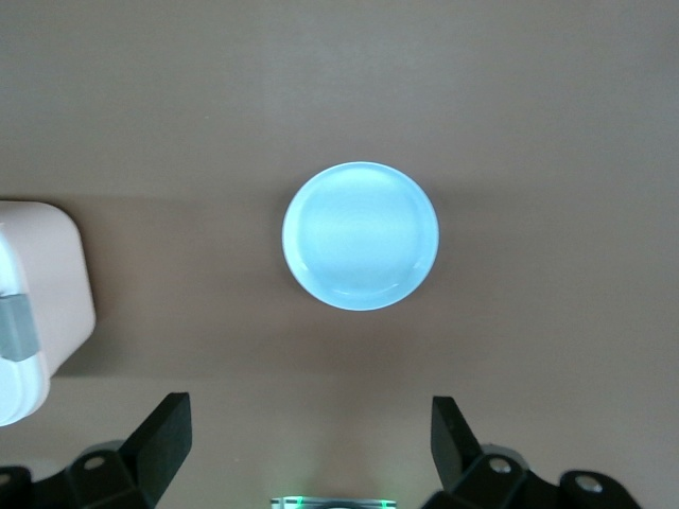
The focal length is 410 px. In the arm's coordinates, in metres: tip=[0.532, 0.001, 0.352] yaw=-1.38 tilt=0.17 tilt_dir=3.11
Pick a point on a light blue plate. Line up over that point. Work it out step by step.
Light blue plate: at (359, 225)
Spot straight below the gripper: (341, 224)
Gap right in the image ≈ 0.022 m
Gap up in the image ≈ -0.002 m
Image right, in the arm's axes = (cos(yaw), sin(yaw)) = (cos(-1.38), sin(-1.38)) = (0.190, -0.982)
Image up, in the arm's axes = (-sin(yaw), cos(yaw)) = (0.982, 0.190)
Move = gap right * image right + gap up * image up = 0.022 * (0.190, -0.982) + (-0.002) * (0.982, 0.190) = (0.002, -0.022) m
New position = tip + move = (0.532, 0.001) + (0.002, -0.022) = (0.534, -0.021) m
Length of the move = sqrt(0.002^2 + (-0.022)^2) = 0.022 m
Lined up to begin with (within 0.02 m)? 0.022 >= 0.02, so no
